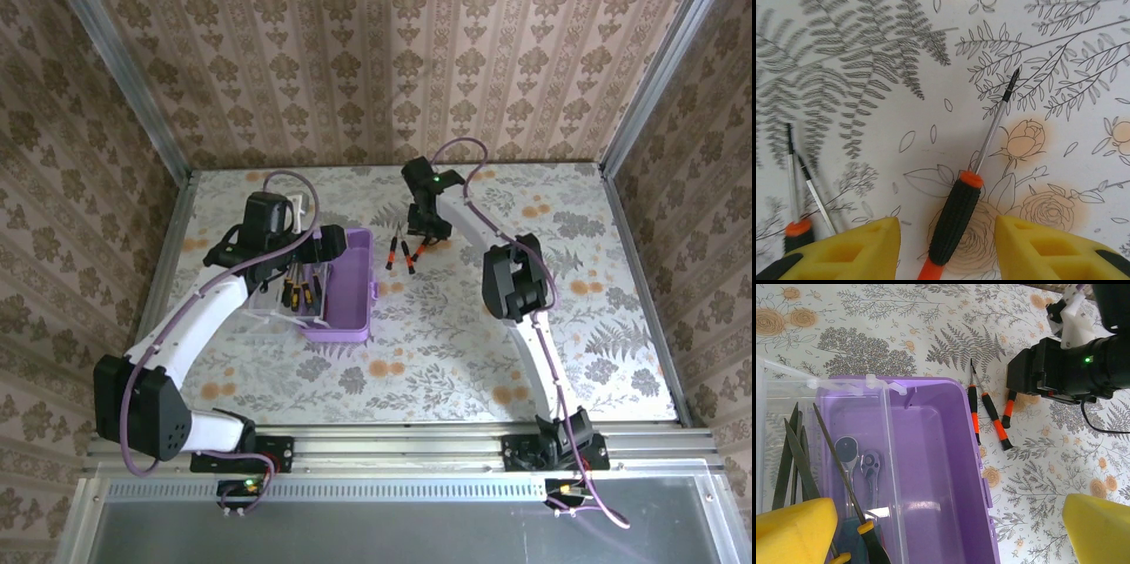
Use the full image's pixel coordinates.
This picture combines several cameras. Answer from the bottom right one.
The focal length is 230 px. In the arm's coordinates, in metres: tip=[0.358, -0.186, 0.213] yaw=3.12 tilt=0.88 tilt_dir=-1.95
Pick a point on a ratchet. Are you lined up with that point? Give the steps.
Ratchet: at (870, 464)
Going straight down, the gripper lands at: (900, 508)
Offset right in the picture ≈ -0.021 m
Offset up in the picture ≈ 0.048 m
Picture right, in the arm's axes = (cos(yaw), sin(yaw)) = (cos(3.12), sin(3.12)) = (-1.000, 0.022)
Picture up, in the arm's axes = (-sin(yaw), cos(yaw)) = (-0.022, -1.000)
Move = offset right × picture right + offset up × picture up = -0.021 × (-1.000, 0.022) + 0.048 × (-0.022, -1.000) = (0.020, -0.048) m
Target = tip + move = (0.358, -0.186) + (0.020, -0.048) = (0.378, -0.234) m
Length of the move = √(0.020² + (-0.048)²) = 0.052 m
Lined up (within 0.02 m)? 0.052 ≥ 0.02, so no
